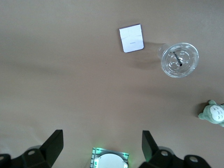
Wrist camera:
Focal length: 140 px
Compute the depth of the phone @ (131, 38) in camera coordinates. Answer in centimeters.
48.2 centimeters
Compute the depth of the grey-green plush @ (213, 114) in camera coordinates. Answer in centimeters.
51.9 centimeters
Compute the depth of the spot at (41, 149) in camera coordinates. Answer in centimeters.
11.4 centimeters
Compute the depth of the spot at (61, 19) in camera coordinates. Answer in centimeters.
48.4 centimeters
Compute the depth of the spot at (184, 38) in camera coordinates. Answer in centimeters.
48.2 centimeters
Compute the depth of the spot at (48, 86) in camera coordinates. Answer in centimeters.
59.5 centimeters
